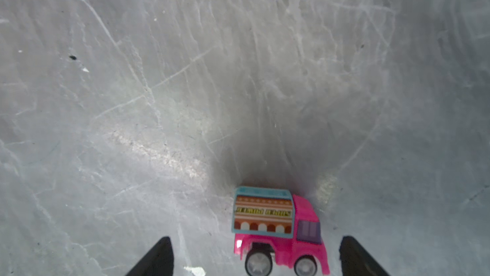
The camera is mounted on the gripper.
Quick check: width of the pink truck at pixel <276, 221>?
Approx. 41 mm.
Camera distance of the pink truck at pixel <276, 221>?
Approx. 105 mm.
